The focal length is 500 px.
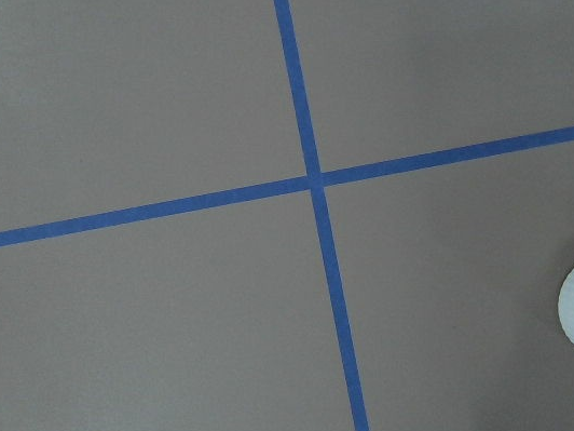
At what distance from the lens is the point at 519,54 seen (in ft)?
1.134

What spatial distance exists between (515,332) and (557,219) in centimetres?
8.5

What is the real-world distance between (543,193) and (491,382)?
0.140 meters

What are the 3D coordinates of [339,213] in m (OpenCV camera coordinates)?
(0.037, -0.002, 0.352)

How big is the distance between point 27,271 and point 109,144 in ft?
0.349

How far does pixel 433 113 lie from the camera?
0.348 metres

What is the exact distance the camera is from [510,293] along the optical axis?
0.355 metres

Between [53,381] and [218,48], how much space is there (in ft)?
0.857

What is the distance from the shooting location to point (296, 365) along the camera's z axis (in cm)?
35.8

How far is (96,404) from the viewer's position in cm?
35.9

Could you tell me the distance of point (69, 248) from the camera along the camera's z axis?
1.160ft

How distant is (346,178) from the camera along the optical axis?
35.1 cm

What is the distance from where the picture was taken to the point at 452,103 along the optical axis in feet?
1.141

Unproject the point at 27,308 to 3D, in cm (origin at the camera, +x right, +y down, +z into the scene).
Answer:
(-18.2, 6.5, 35.6)

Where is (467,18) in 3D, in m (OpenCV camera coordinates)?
(0.126, -0.137, 0.344)

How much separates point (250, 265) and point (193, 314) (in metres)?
0.053

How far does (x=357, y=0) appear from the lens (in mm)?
344

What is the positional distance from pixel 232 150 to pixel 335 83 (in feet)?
0.279
